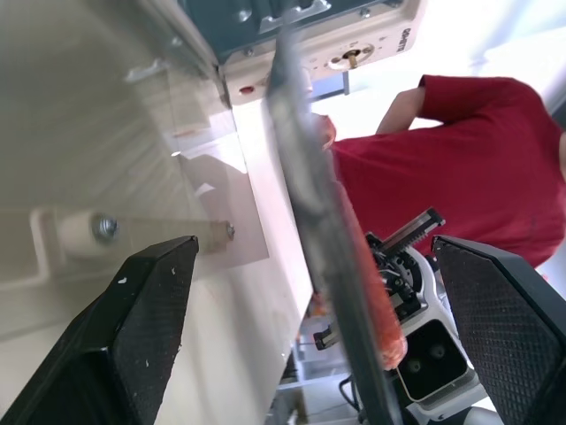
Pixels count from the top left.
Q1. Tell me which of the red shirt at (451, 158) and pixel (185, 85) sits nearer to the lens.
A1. Pixel (185, 85)

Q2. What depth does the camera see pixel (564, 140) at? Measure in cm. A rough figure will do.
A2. Around 80 centimeters

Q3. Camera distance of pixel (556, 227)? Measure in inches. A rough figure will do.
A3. Around 33 inches

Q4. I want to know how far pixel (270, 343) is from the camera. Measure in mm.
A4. Around 366 millimeters

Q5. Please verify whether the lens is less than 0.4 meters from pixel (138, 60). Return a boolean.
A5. True

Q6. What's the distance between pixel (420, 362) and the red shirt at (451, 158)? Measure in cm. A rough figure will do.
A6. Around 71 centimeters

